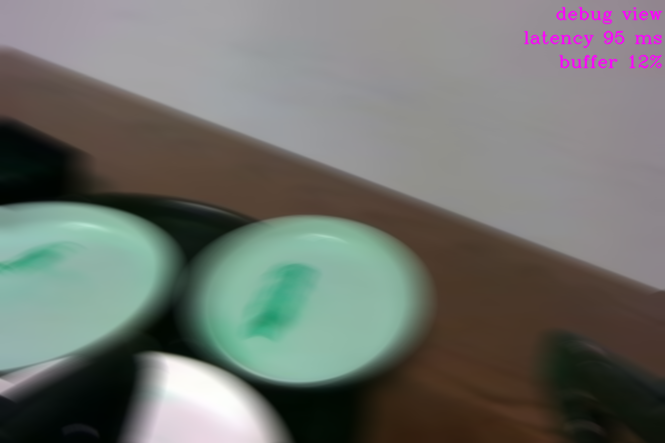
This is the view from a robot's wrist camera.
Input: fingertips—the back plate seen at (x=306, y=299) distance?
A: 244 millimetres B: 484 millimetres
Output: A: 244 millimetres
